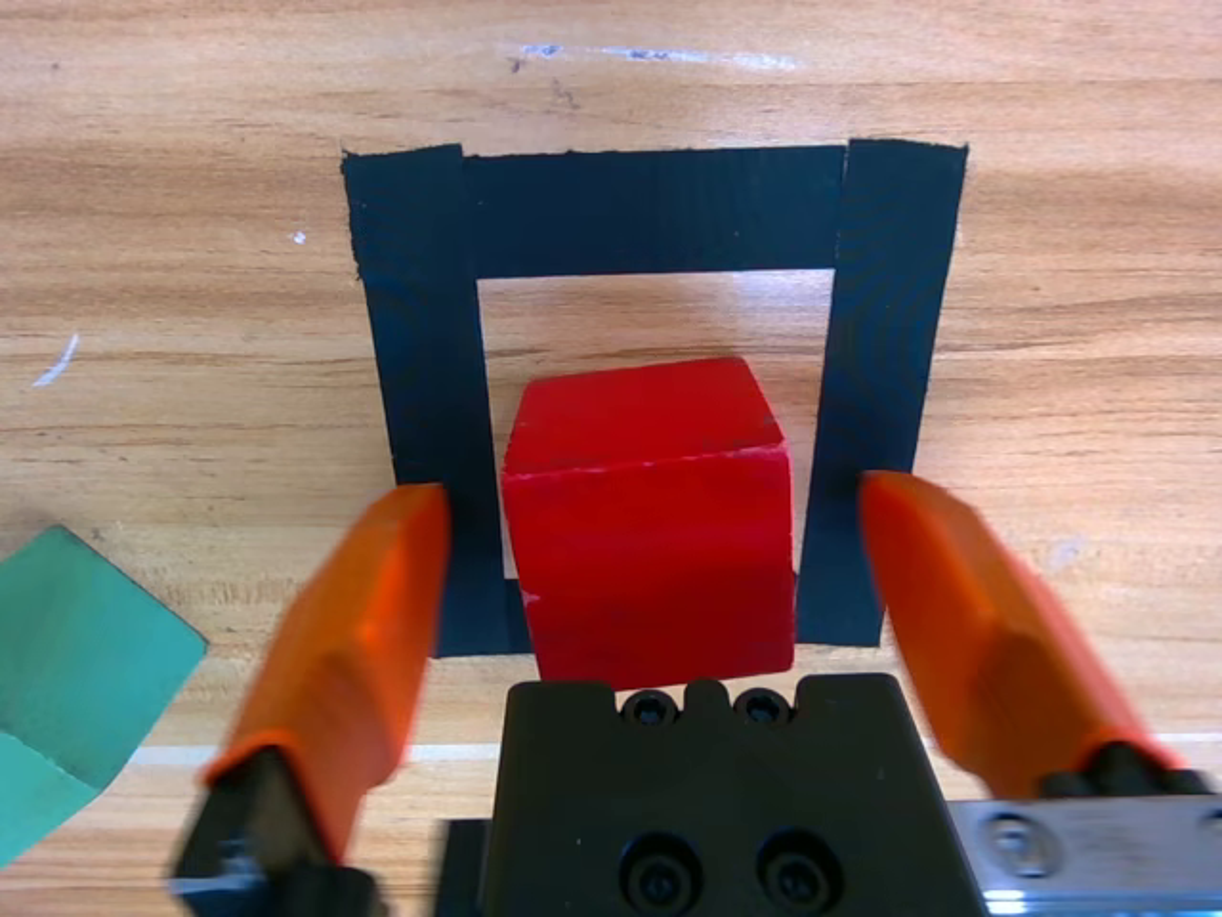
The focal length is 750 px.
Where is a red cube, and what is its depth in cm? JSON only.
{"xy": [648, 518], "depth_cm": 10.3}
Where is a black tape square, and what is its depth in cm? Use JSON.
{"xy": [650, 213], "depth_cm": 12.6}
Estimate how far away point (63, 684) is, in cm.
13.3
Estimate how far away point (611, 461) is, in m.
0.102
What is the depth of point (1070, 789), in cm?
7.6
